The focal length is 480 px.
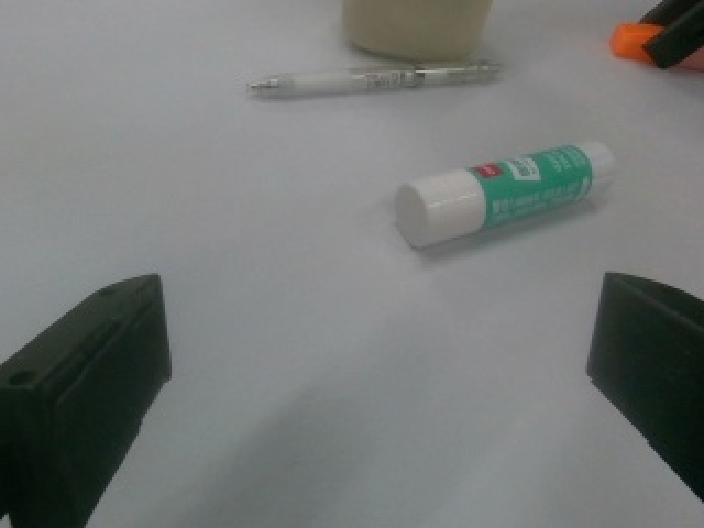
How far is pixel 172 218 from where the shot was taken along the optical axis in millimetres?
187

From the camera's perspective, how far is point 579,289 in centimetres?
19.1

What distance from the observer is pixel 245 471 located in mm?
132

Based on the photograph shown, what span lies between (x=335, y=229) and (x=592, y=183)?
0.366 feet

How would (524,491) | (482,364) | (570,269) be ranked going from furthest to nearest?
(570,269)
(482,364)
(524,491)

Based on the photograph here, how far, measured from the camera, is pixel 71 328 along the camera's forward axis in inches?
2.69

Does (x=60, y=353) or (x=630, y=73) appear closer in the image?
(x=60, y=353)

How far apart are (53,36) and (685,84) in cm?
38.5

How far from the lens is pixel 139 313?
76 mm

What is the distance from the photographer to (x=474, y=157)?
236mm

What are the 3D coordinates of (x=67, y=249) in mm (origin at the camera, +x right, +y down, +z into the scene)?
(-105, -5, 171)

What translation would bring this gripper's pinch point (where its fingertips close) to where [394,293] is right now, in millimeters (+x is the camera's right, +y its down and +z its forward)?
(11, 3, 64)

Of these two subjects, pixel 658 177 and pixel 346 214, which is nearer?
pixel 346 214

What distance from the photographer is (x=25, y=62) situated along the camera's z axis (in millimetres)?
242

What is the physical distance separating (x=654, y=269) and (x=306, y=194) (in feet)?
0.487

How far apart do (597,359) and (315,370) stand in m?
0.086

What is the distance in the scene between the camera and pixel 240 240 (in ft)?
0.606

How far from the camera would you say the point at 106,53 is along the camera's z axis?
25.6cm

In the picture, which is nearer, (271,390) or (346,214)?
(271,390)

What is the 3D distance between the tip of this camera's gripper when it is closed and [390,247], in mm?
80

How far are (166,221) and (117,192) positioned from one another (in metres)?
0.027

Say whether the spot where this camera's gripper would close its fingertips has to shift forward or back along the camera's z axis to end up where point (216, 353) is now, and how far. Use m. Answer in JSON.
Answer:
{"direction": "forward", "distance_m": 0.039}

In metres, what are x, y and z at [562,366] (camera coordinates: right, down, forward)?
(0.072, 0.035, 0.167)

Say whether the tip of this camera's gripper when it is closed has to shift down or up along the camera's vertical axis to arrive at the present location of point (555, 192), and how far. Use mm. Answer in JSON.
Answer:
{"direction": "up", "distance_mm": 37}

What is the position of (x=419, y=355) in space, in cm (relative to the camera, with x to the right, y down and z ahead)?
(2.2, 3.1, 16.2)

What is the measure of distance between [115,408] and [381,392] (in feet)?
0.317

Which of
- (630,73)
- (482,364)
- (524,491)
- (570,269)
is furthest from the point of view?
(630,73)
